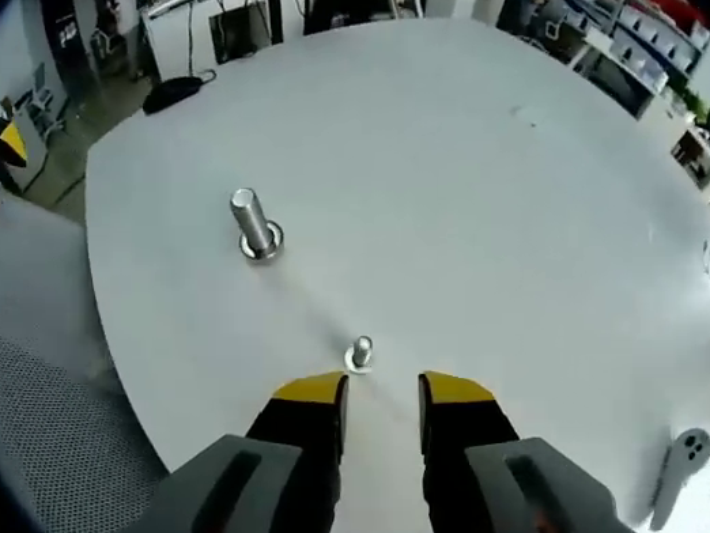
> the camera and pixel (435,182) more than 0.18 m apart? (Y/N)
Y
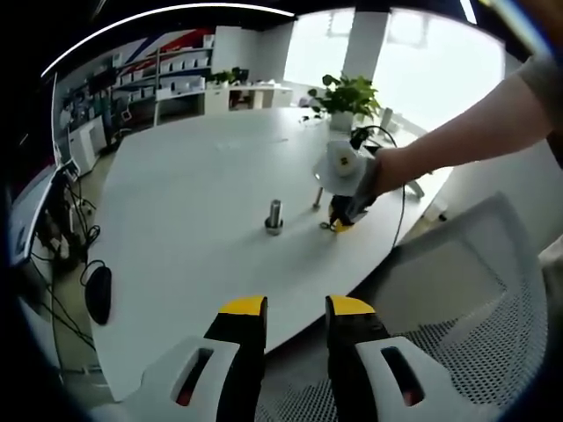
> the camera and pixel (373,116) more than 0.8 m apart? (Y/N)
Y
